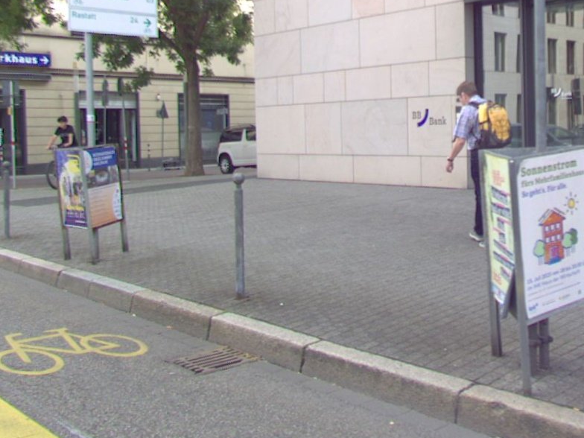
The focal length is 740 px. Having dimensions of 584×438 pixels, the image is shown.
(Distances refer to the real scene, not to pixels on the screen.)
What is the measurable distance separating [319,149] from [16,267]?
26.5ft

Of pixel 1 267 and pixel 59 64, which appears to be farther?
pixel 59 64

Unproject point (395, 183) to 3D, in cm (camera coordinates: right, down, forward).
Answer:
(208, -68, 1470)

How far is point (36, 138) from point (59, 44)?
156 inches

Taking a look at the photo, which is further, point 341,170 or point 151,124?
point 151,124

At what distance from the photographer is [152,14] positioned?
893cm

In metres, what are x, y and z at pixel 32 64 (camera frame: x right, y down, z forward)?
(-10.38, -6.25, 32.40)

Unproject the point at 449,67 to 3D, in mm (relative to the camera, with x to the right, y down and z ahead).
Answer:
(2884, -2688, 13247)

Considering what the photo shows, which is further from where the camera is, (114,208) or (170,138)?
(170,138)

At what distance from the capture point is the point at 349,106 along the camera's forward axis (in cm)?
1559

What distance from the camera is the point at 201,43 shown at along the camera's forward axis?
23.6 m

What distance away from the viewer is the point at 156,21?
8.94 meters

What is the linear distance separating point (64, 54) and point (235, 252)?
27.3m

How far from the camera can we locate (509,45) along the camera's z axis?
44.6 ft

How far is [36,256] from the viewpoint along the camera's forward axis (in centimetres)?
977

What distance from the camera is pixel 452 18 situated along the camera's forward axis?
13062 millimetres

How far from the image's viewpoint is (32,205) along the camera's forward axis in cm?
1556

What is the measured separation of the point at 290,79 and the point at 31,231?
23.5ft

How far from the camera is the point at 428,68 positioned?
1367 centimetres

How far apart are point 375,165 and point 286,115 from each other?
3.15 meters

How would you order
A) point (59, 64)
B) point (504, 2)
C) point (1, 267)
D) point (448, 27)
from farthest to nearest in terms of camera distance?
point (59, 64) → point (448, 27) → point (504, 2) → point (1, 267)

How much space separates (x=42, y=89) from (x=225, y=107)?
9.17 meters

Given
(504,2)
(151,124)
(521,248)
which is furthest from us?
(151,124)
